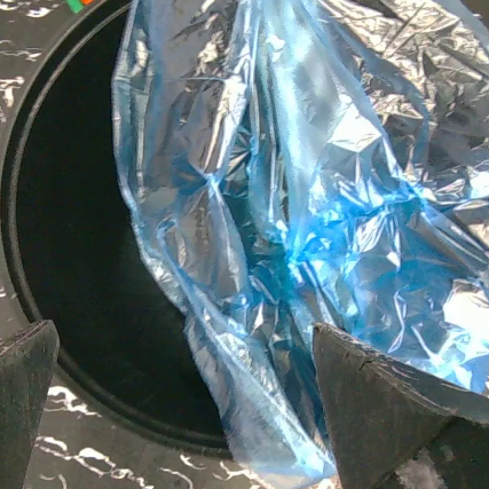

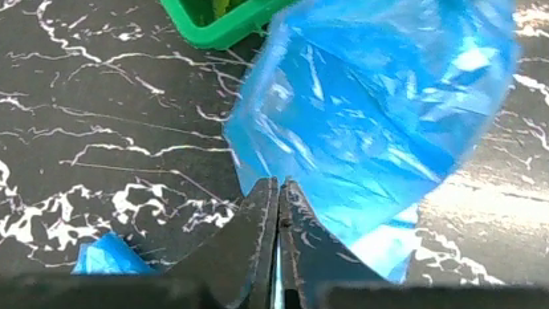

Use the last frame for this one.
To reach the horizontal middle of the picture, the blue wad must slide left.
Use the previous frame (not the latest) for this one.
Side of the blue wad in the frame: right.
